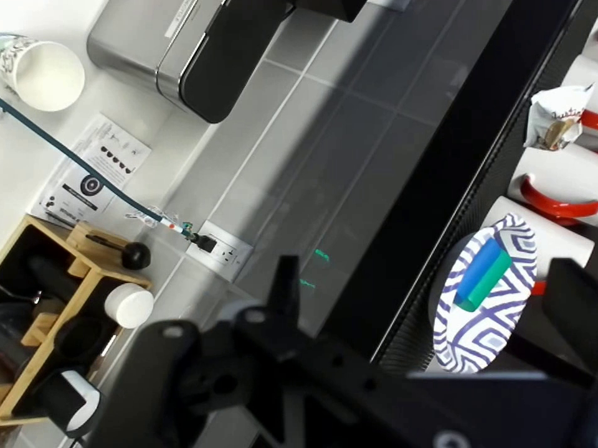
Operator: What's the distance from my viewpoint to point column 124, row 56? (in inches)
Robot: 27.6
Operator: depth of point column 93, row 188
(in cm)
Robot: 85.9
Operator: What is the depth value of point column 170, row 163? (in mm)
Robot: 898
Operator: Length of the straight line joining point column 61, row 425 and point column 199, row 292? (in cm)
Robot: 26.6
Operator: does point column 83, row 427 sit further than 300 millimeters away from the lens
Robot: yes
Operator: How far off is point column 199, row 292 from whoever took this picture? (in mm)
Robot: 791
